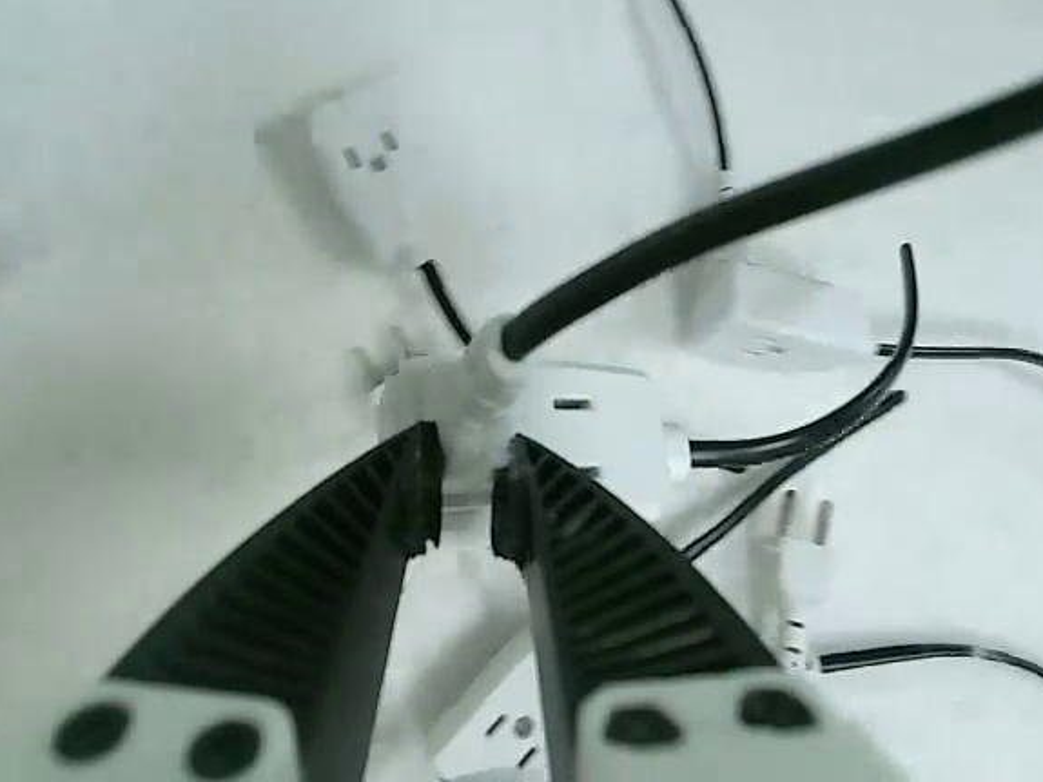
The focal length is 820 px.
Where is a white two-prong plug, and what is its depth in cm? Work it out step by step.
Position in the image: (802, 559)
Edge pixels: (775, 580), (829, 580)
Apparent size = 829 - 775 = 54 px
True size ~ 1.7 cm
Distance from the camera = focal length * true size / apparent size = 820 * 1.7 / 54 = 25.8 cm
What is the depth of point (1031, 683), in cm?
26.5
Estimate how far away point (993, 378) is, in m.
0.279
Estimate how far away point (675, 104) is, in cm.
27.4
